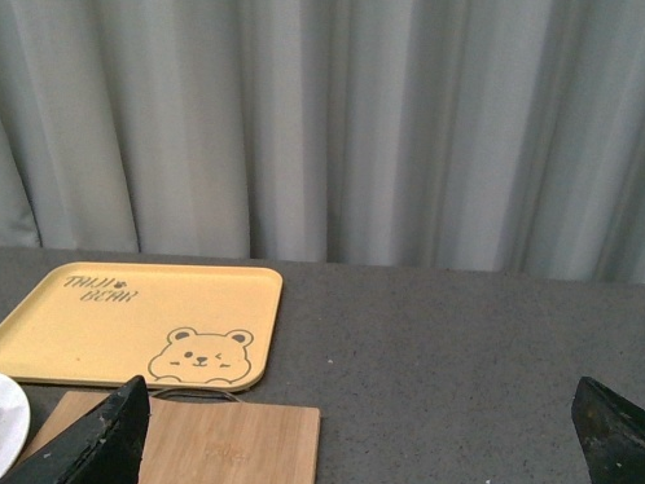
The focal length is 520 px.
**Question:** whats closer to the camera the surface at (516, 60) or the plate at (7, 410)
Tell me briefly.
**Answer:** the plate at (7, 410)

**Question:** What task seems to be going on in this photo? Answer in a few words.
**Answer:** Unclear, perhaps handling kitchen items

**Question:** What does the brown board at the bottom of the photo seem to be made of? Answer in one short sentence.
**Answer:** It seems to be made of wood.

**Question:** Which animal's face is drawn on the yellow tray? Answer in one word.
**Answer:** Bear

